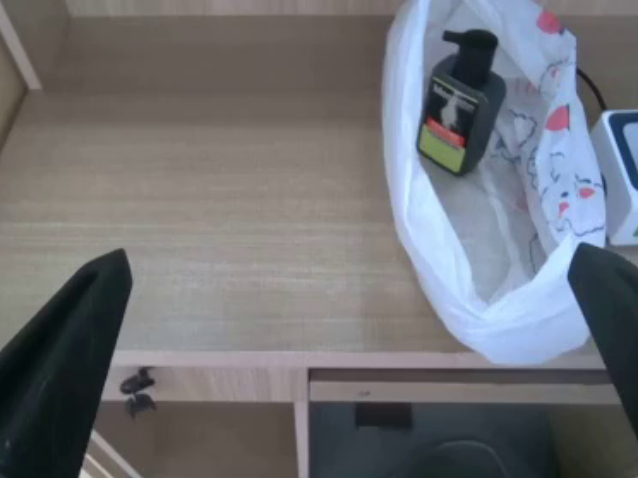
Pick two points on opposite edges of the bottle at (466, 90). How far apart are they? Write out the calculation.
True size ≈ 13.0 cm
Edges: (444, 167), (484, 31)
Apparent size = √((484 − 444)² + (167 − 31)²) = 142 px
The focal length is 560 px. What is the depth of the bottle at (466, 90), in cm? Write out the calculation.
Distance from the camera = focal length × true size / apparent size = 560 × 13.0 / 142 = 51.3 cm
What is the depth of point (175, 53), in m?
0.663
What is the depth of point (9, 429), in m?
0.081
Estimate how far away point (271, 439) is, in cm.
104.2
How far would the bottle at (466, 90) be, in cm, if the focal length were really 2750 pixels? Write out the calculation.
Distance from the camera = focal length × true size / apparent size = 2750 × 13.0 / 142 = 251.8 cm
